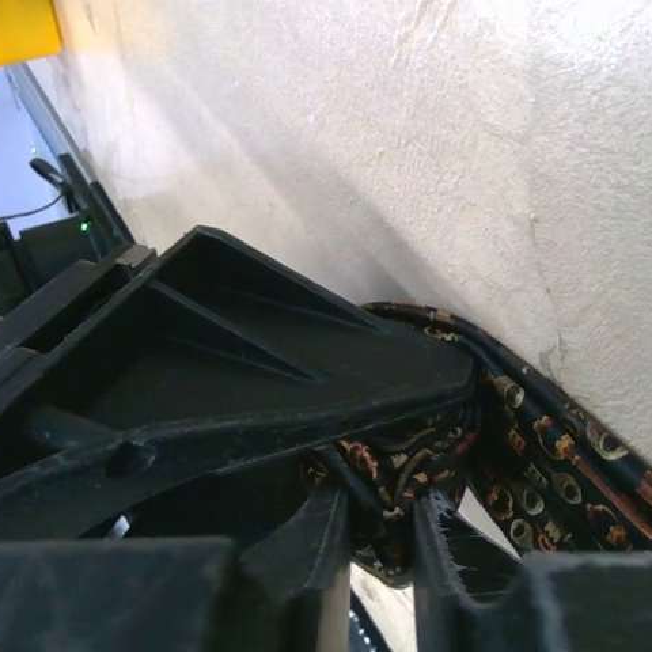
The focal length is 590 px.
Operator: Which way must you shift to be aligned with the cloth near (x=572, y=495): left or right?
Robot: Right
